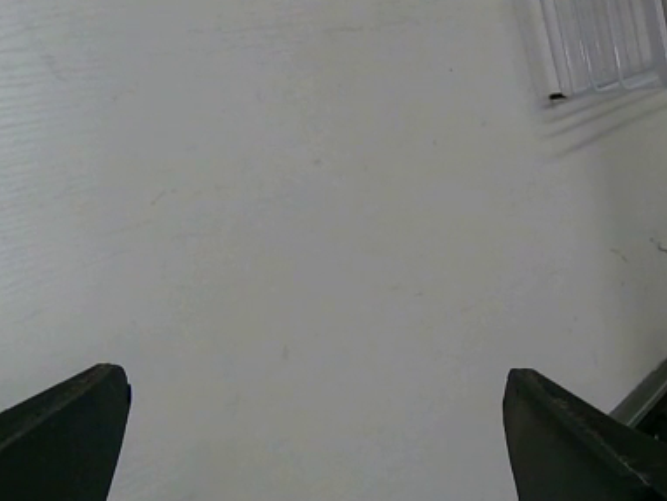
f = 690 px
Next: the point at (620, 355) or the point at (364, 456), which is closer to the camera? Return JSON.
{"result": "point at (364, 456)"}

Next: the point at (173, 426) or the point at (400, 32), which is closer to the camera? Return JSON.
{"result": "point at (173, 426)"}

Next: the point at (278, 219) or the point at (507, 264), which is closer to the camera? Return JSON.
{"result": "point at (278, 219)"}

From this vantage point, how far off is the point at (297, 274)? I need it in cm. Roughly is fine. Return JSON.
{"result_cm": 42}

